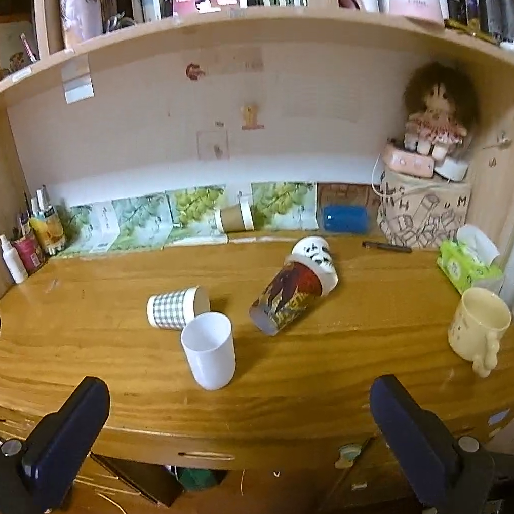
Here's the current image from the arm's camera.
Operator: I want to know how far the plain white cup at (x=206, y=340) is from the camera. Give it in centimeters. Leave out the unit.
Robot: 38.3
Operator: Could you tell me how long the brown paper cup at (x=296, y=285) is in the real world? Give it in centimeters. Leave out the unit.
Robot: 12.3
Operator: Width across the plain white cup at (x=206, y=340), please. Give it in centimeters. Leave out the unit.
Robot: 5.9
